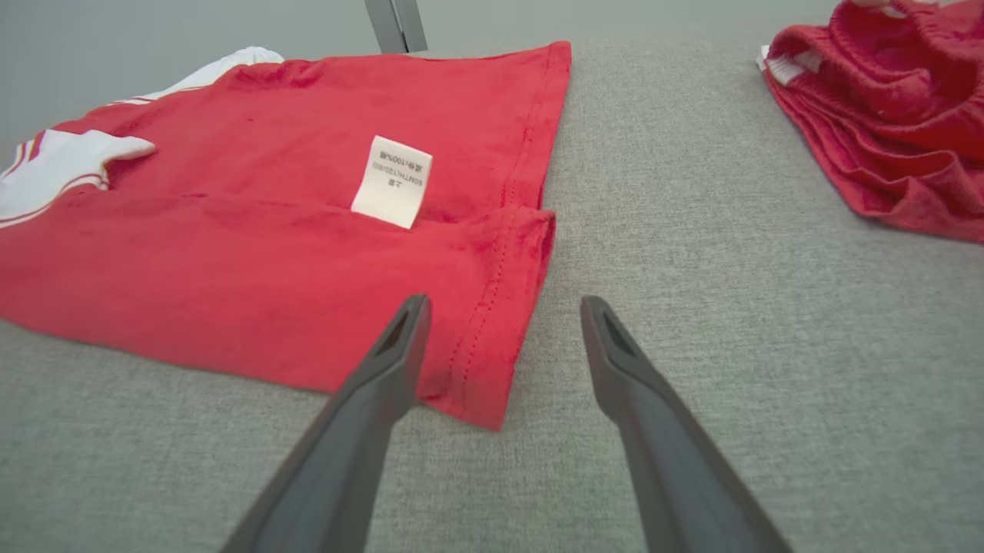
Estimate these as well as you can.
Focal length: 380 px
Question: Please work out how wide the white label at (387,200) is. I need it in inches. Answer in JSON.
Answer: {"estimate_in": 1.0}

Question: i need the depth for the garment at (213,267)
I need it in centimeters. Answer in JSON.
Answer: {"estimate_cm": 15.8}

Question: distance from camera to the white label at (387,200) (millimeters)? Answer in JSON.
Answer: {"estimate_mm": 160}

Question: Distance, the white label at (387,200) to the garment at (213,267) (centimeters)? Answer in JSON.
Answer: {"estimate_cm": 7.9}

